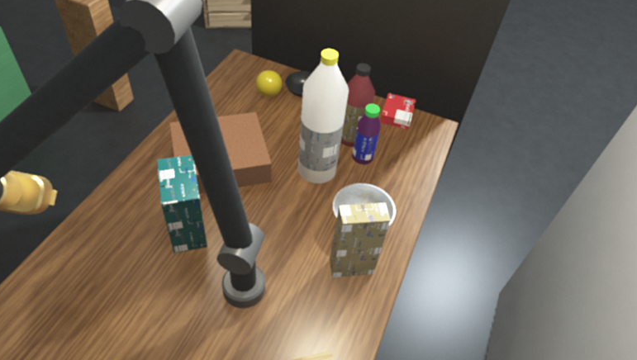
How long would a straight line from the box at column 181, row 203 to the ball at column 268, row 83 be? Roughly 0.488 m.
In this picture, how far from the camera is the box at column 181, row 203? About 0.851 m from the camera.
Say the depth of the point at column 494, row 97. It's 2.443 m away.
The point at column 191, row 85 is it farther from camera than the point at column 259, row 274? No
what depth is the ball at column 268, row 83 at Maybe 1.233 m.
